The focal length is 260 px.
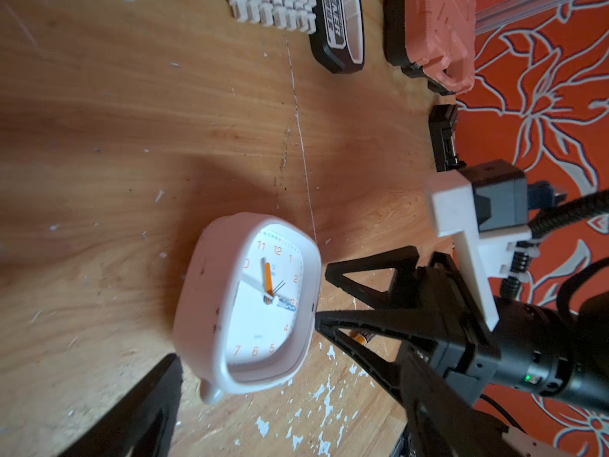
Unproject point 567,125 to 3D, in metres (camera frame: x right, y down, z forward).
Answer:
(0.557, -0.204, 0.565)

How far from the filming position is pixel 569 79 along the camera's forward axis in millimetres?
551

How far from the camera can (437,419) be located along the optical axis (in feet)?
0.25

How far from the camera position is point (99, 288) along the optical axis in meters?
0.12

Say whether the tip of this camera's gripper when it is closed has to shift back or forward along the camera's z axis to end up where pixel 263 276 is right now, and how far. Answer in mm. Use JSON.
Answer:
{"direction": "forward", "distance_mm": 78}

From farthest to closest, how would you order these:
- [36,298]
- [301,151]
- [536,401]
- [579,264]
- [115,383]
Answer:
[536,401], [579,264], [301,151], [115,383], [36,298]

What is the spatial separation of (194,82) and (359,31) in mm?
192

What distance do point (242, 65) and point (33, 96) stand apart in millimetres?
114

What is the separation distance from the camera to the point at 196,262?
5.38 inches

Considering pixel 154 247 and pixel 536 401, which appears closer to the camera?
pixel 154 247

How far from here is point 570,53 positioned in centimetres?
54.3

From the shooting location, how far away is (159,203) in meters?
0.14

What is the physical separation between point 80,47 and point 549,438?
1087 mm

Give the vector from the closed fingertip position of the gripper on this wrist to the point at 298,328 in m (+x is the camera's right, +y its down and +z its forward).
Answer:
(0.000, 0.022, 0.097)

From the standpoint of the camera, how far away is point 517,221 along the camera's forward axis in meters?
0.17

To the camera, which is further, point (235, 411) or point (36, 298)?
point (235, 411)

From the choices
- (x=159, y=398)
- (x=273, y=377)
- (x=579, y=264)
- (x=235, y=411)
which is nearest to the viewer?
(x=159, y=398)

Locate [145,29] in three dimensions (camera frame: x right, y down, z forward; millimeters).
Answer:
(-83, -97, 126)

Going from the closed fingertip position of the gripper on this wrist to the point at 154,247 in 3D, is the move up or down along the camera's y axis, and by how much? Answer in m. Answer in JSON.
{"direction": "up", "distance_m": 0.038}

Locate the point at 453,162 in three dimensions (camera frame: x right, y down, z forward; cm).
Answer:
(29.4, -12.4, 52.3)

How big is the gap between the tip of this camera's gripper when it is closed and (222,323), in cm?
4.4

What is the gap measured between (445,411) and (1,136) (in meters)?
0.18

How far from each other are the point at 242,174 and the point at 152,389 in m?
0.13

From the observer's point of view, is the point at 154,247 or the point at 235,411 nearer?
the point at 154,247

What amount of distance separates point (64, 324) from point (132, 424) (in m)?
0.08

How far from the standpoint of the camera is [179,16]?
0.14 meters

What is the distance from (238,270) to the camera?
0.13 m
